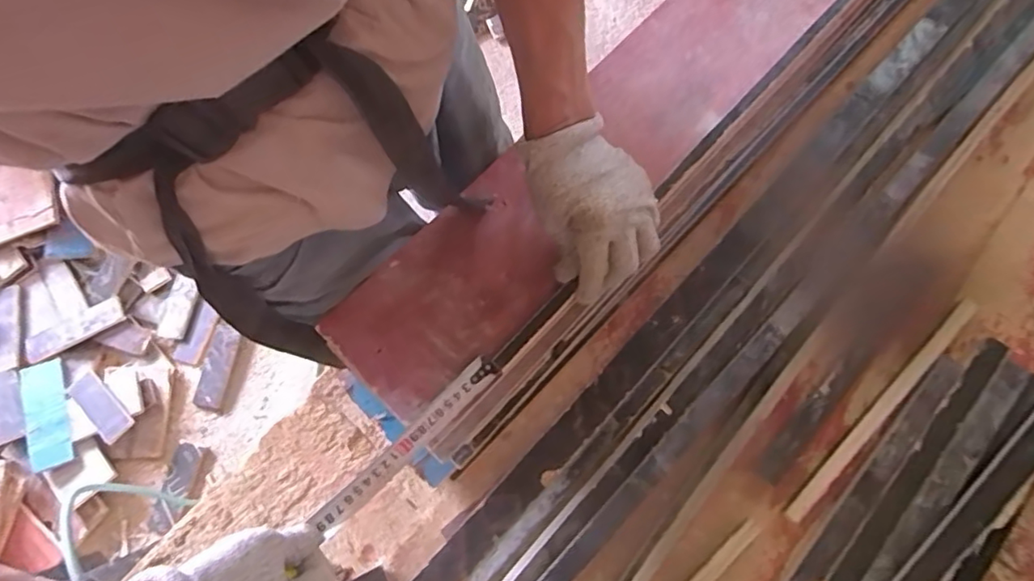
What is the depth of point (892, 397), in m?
0.543
